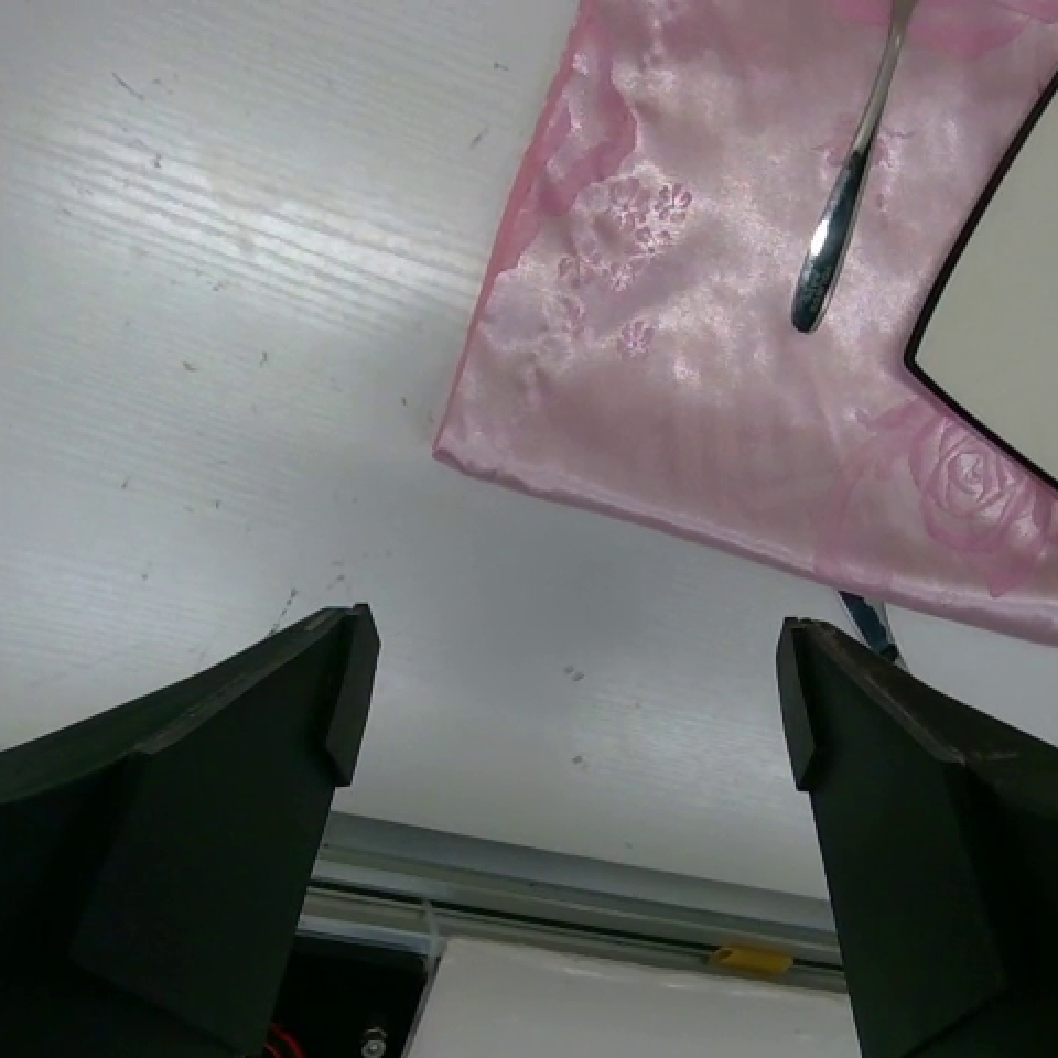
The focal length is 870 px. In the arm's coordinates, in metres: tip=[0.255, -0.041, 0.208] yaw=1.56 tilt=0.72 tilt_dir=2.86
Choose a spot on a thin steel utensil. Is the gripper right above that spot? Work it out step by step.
Thin steel utensil: at (823, 263)
Going straight down, the gripper lands at: (477, 481)
Gap right in the picture ~ 0.137 m
Gap up in the picture ~ 0.085 m
Picture right, in the arm's axes = (cos(yaw), sin(yaw)) = (cos(1.56), sin(1.56)) = (0.011, 1.000)
Picture up, in the arm's axes = (-sin(yaw), cos(yaw)) = (-1.000, 0.011)
Move = gap right * picture right + gap up * picture up = 0.137 * (0.011, 1.000) + 0.085 * (-1.000, 0.011) = (-0.083, 0.138) m
Target = tip + move = (0.255, -0.041) + (-0.083, 0.138) = (0.172, 0.097) m
Length of the move = sqrt((-0.083)**2 + 0.138**2) = 0.161 m
Lined up (within 0.02 m)? 0.161 >= 0.02, so no
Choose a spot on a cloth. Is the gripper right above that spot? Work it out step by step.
Cloth: at (638, 384)
Going straight down, the gripper lands at: (477, 481)
Gap right in the picture ~ 0.062 m
Gap up in the picture ~ 0.038 m
Picture right, in the arm's axes = (cos(yaw), sin(yaw)) = (cos(1.56), sin(1.56)) = (0.011, 1.000)
Picture up, in the arm's axes = (-sin(yaw), cos(yaw)) = (-1.000, 0.011)
Move = gap right * picture right + gap up * picture up = 0.062 * (0.011, 1.000) + 0.038 * (-1.000, 0.011) = (-0.037, 0.062) m
Target = tip + move = (0.255, -0.041) + (-0.037, 0.062) = (0.218, 0.021) m
Length of the move = sqrt((-0.037)**2 + 0.062**2) = 0.072 m
Lined up (within 0.02 m)? 0.072 >= 0.02, so no
